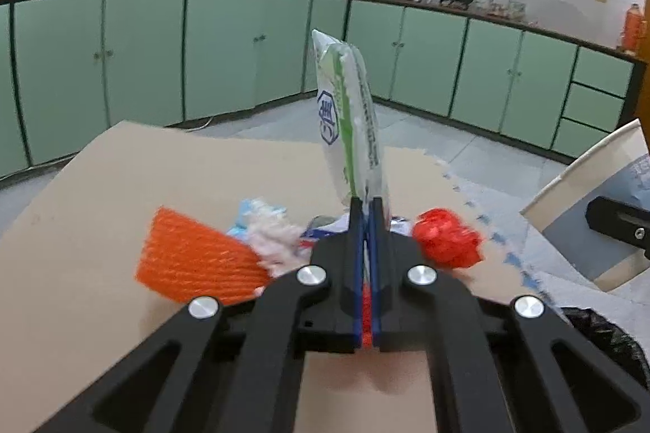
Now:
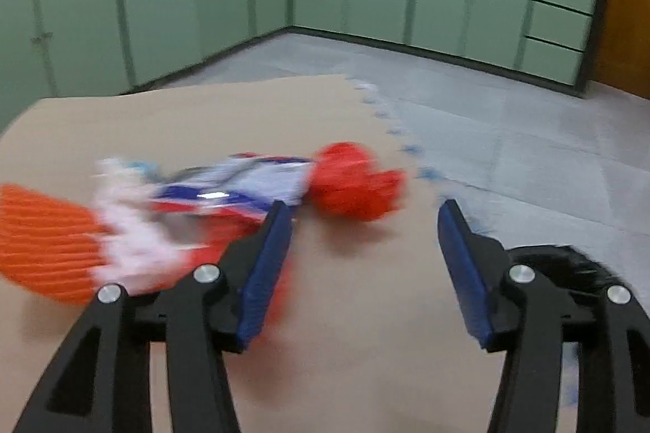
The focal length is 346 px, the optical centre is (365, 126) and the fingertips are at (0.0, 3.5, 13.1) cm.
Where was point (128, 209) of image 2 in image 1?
[277, 244]
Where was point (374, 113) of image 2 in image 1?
[452, 186]
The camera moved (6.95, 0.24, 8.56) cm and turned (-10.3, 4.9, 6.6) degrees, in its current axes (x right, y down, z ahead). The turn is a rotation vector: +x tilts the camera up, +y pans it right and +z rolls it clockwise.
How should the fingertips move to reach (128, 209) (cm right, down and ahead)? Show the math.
In image 1: (277, 244)
Lens distortion: too large to triangulate
Depth by eye ≈ 17.2 cm
Right of the camera ≈ -14.6 cm
Down from the camera ≈ 5.1 cm
From the fingertips = (right, down, depth) - fingertips = (-14.6, 5.1, 17.2) - (0.0, 3.5, 13.1) = (-14.6, 1.6, 4.1) cm
Would the fingertips close on that exact spot? no
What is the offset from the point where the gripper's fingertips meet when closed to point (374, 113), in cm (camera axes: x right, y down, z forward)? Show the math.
In image 1: (452, 186)
Lens distortion: small
Corrected for the turn = (452, 186) rotated by (10.3, -4.9, -6.6) degrees = (423, 114)
Parallax in x = 423 - 374 = 49 px
Pixels from centre = 423 - 365 = 58 px
Depth = (focal length × move right - pixels from centre × move ahead) / parallax = (346 × 6.95 - 58 × 8.56) / 49 = (2404.7 - 496.48) / 49 = 1908.22 / 49 = 38.9 cm
Right of the camera = (x - centre x) × depth / focal length = (374 - 365) × 38.9 / 346 = 1.0 cm
Down from the camera = (y - centre y) × depth / focal length = (113 - 126) × 38.9 / 346 = -1.5 cm
From the fingertips = (right, down, depth) - fingertips = (1.0, -1.5, 38.9) - (0.0, 3.5, 13.1) = (1.0, -5.0, 25.8) cm
Would the fingertips close on that exact spot? no
